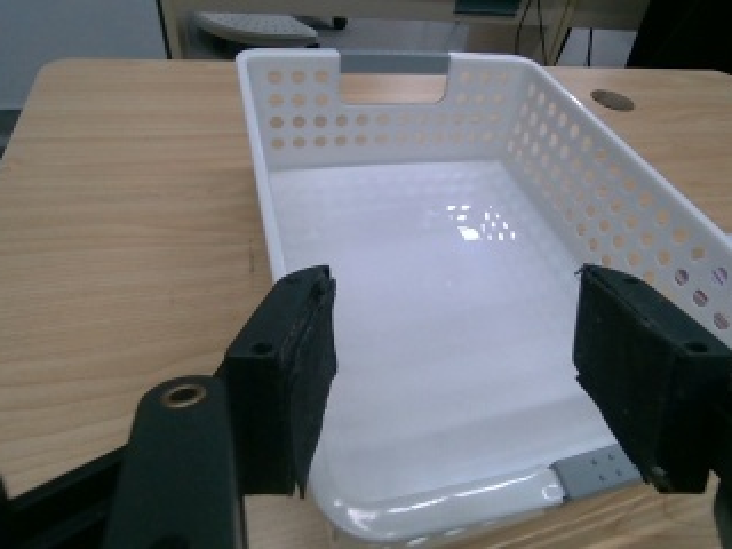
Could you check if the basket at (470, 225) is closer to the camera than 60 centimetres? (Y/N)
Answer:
Y
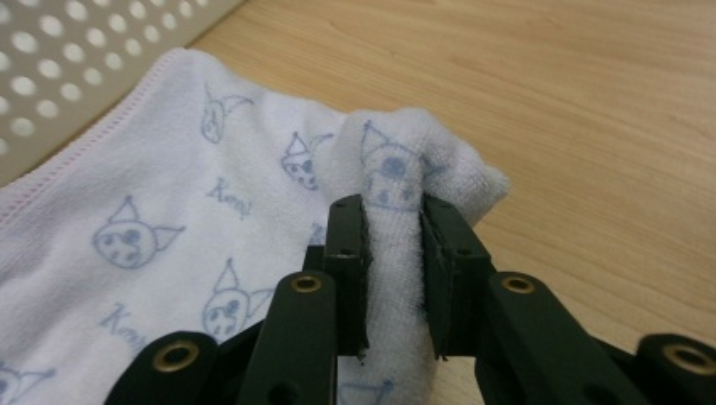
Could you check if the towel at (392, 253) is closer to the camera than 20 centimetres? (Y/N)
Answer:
Y
